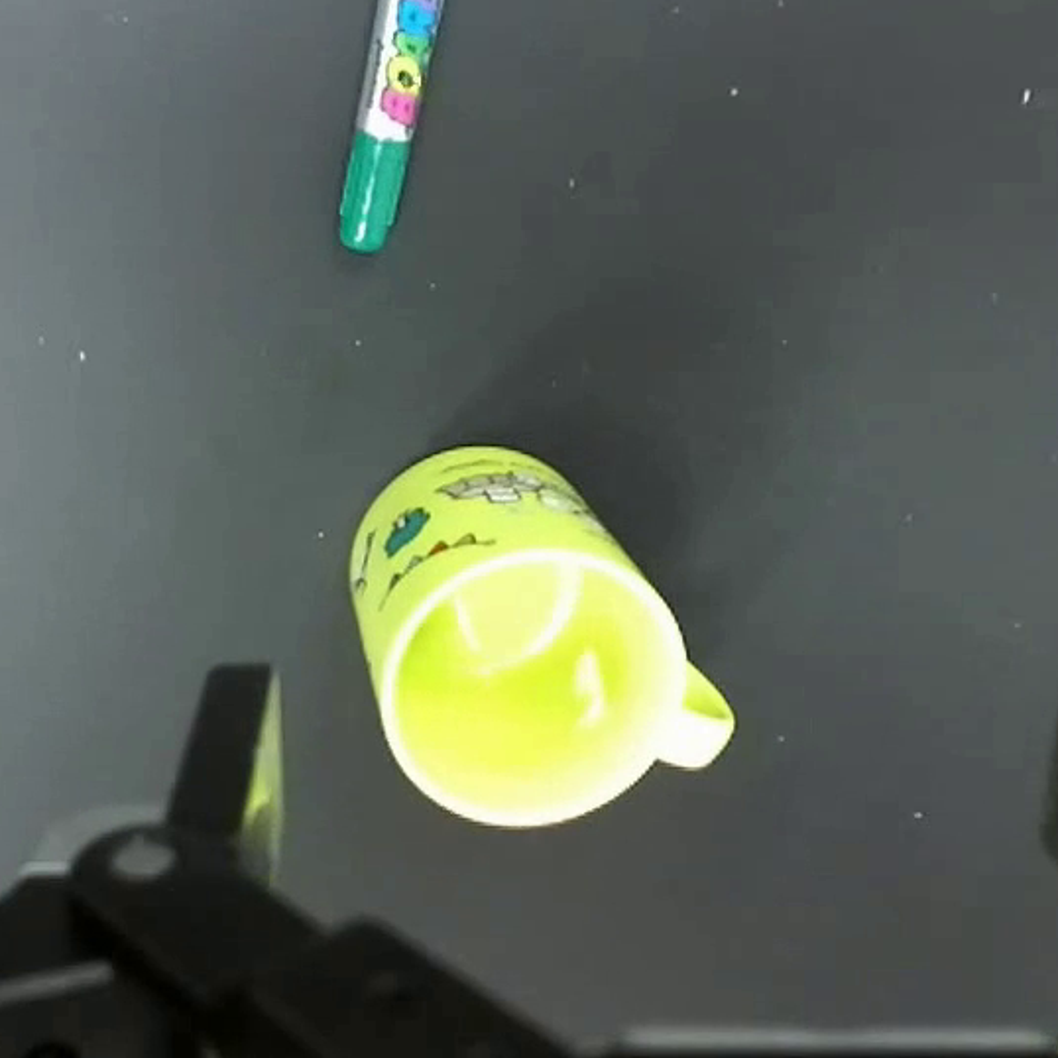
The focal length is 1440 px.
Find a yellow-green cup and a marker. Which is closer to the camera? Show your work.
Yellow-green cup: pixel (539, 689), depth ≈ 47.4 cm
Marker: pixel (372, 174), depth ≈ 42.0 cm
Depths: 42.0 < 47.4
Closer: marker
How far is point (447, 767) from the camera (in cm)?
42.1
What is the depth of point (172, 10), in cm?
41.1
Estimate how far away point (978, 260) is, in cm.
47.5
